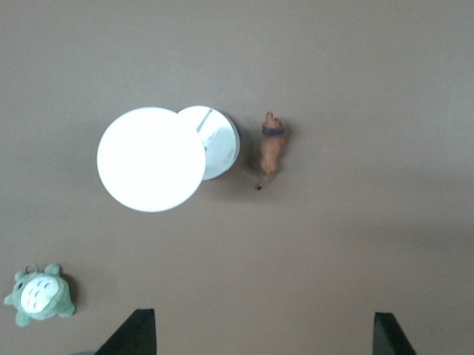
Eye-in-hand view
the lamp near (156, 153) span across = 4 inches
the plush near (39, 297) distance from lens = 24 inches
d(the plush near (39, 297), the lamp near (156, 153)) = 16 inches
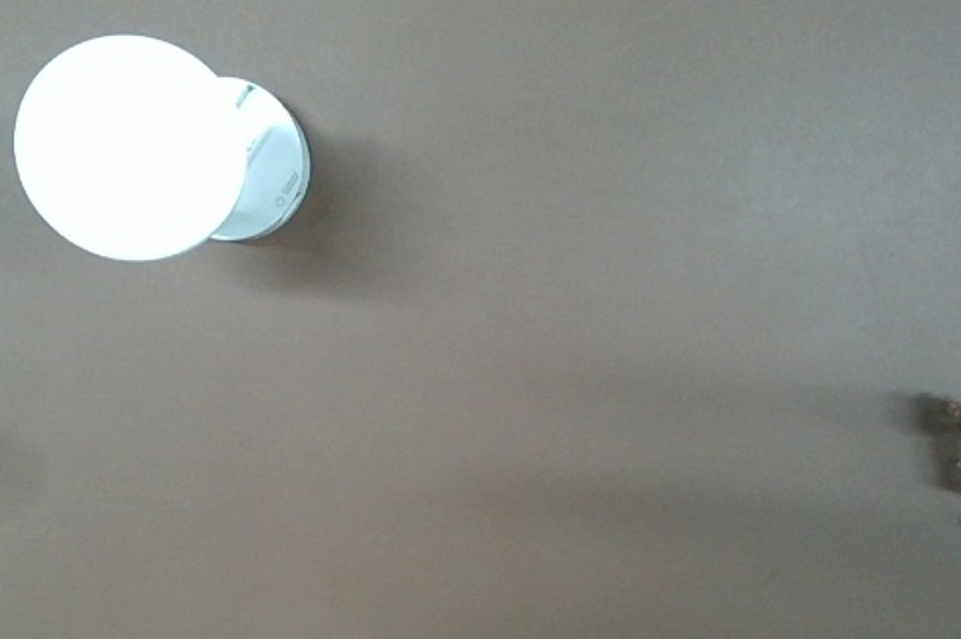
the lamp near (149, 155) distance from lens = 15 inches
